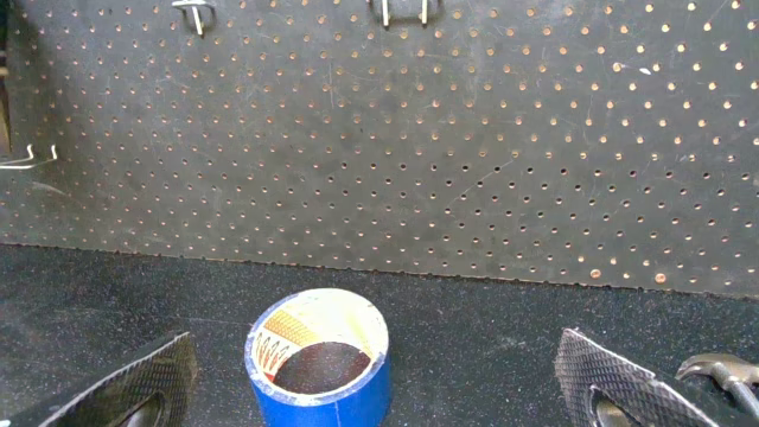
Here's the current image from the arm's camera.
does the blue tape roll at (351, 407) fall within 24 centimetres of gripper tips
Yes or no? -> yes
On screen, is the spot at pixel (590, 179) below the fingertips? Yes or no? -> no
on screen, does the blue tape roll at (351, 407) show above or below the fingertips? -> below
